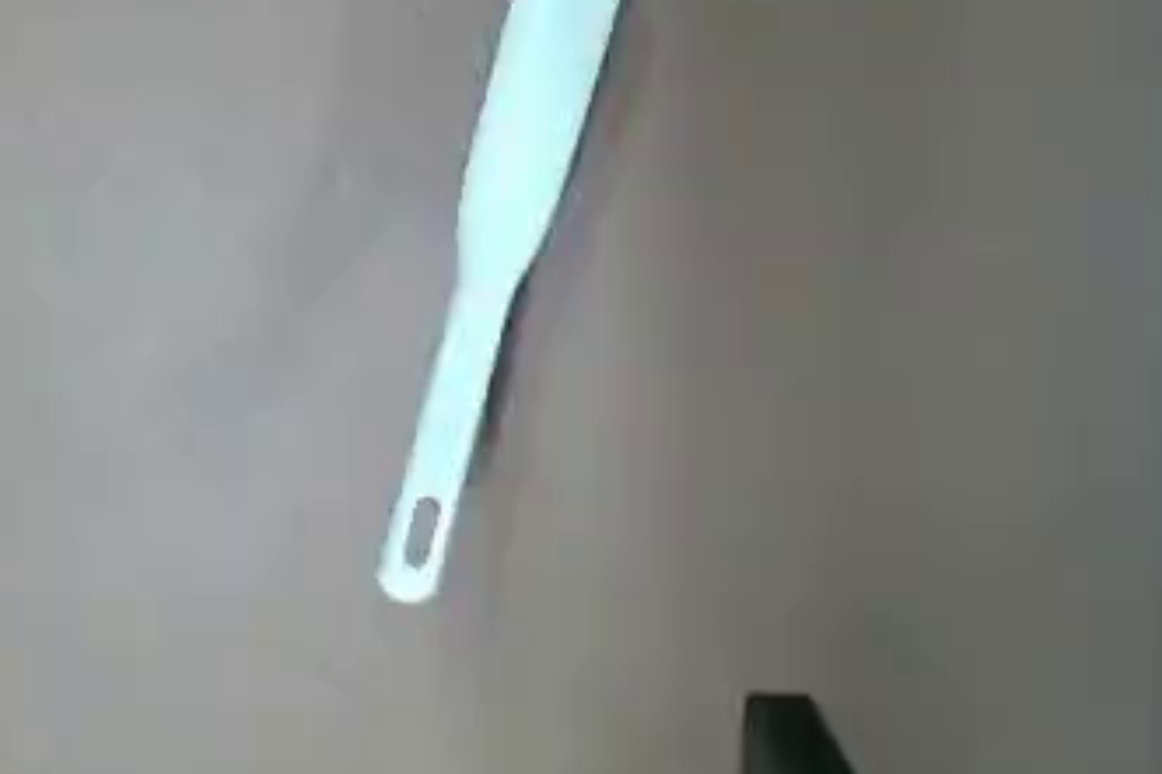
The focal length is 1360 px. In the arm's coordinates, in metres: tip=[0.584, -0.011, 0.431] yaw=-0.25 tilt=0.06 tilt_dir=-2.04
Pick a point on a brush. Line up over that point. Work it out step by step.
Brush: at (488, 236)
Spot straight below the gripper: (433, 207)
Gap right in the picture ≈ 0.023 m
Gap up in the picture ≈ -0.004 m
Picture right, in the arm's axes = (cos(yaw), sin(yaw)) = (cos(-0.25), sin(-0.25)) = (0.969, -0.247)
Picture up, in the arm's axes = (-sin(yaw), cos(yaw)) = (0.247, 0.969)
Move = gap right × picture right + gap up × picture up = 0.023 × (0.969, -0.247) + (-0.004) × (0.247, 0.969) = (0.021, -0.010) m
Goal = tip + move = (0.584, -0.011) + (0.021, -0.010) = (0.605, -0.021) m
Distance to move = √(0.021² + (-0.010)²) = 0.023 m
Already lined up (within 0.02 m)? 0.023 ≥ 0.02, so no
